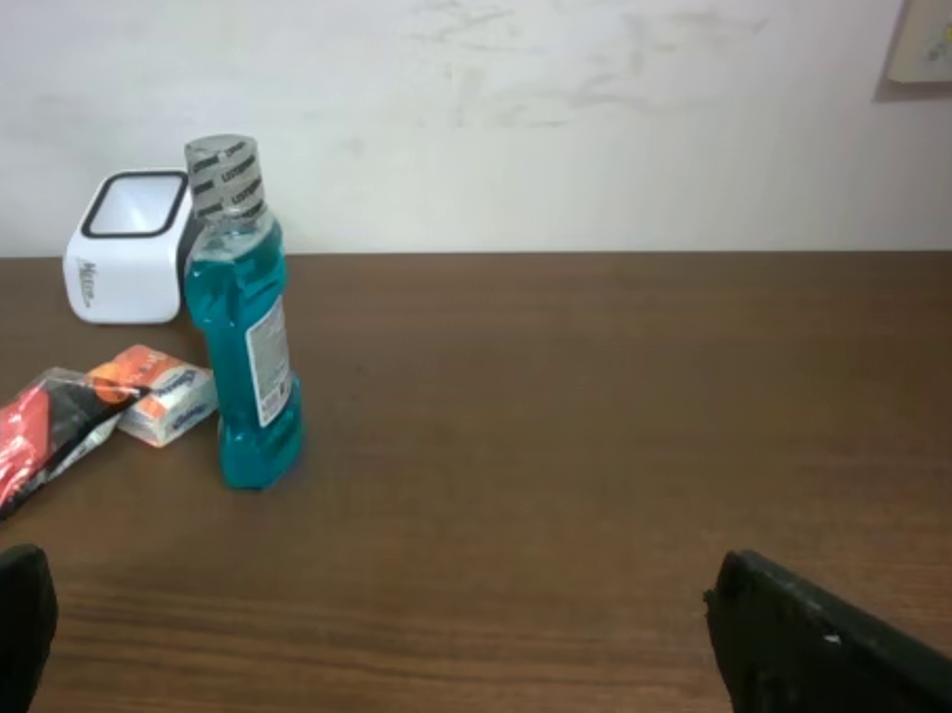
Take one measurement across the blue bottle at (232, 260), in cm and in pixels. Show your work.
Actual size ≈ 17.7 cm
Opposite edges: (217, 136), (260, 488)
Apparent size = √((260 - 217)² + (488 - 136)²) = 355 px
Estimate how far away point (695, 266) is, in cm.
57.5
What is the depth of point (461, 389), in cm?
43.4
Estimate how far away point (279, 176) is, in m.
0.615
